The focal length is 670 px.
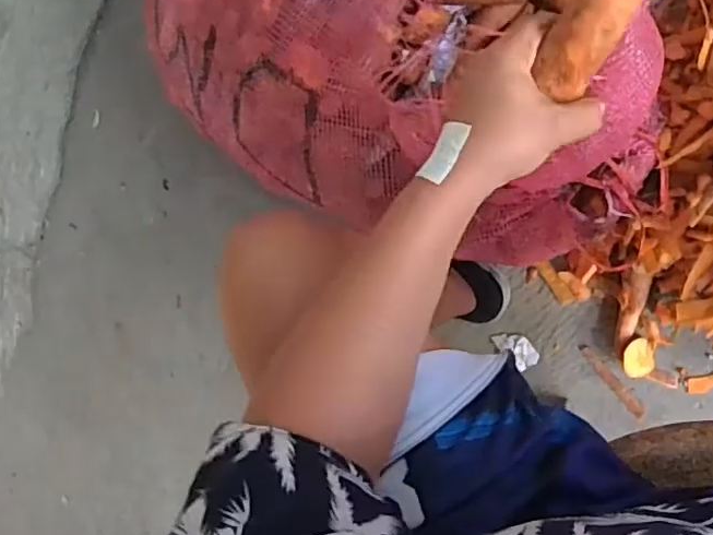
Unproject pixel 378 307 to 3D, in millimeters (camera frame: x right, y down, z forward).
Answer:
(11, 21, 355)

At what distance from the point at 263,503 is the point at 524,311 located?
1.979 ft

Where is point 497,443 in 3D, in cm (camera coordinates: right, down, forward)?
(8.3, 11.1, 40.9)

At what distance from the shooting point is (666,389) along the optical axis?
732 millimetres

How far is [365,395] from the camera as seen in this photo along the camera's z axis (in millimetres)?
358

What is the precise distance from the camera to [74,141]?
48.91 inches

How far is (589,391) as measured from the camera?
0.783 metres

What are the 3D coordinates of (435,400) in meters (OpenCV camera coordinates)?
(0.046, 0.082, 0.412)

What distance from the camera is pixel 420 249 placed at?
13.91 inches

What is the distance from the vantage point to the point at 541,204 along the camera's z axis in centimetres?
66.0

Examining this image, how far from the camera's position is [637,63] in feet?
1.856

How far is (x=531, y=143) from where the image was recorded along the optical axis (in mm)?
353

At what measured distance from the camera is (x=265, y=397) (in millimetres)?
371
